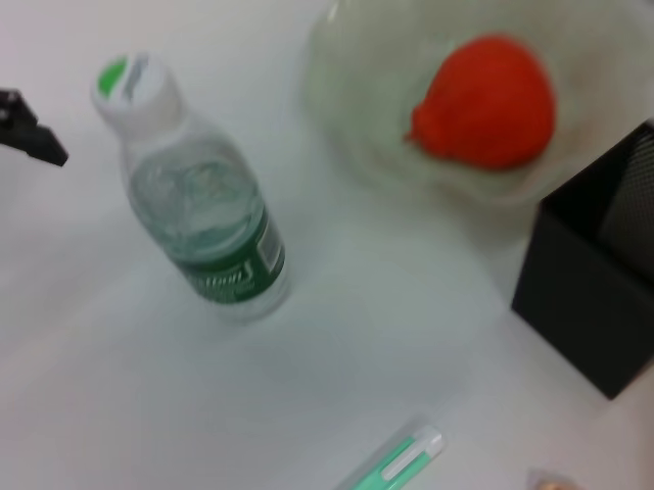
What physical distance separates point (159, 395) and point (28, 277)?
13.1cm

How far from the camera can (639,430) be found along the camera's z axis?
0.314 metres

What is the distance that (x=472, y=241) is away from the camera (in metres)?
0.380

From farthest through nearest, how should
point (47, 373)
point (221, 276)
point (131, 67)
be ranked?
point (47, 373) → point (221, 276) → point (131, 67)

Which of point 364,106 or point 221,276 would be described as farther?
point 364,106

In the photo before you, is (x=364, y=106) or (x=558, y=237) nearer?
(x=558, y=237)

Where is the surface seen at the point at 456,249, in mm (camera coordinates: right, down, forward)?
(75, 2, 379)

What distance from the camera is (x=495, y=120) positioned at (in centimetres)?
36.6

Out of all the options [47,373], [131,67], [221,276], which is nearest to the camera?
[131,67]

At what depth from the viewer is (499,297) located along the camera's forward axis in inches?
14.15

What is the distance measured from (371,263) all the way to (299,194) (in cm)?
7.3

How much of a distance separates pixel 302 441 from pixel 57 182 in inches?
10.34

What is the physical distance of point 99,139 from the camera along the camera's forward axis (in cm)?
46.4

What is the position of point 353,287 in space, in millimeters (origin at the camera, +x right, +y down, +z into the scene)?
(12, 25, 375)

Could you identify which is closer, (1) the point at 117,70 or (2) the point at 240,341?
(1) the point at 117,70

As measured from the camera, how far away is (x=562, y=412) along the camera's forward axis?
32.3 cm

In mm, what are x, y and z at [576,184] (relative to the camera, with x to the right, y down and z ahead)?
(105, -27, 269)

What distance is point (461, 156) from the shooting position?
392mm

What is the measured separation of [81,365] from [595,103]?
36.8cm

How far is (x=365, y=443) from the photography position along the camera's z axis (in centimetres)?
32.7

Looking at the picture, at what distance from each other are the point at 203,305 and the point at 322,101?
0.487ft

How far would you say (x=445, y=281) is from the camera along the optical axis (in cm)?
36.9

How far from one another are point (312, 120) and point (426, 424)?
0.753 feet
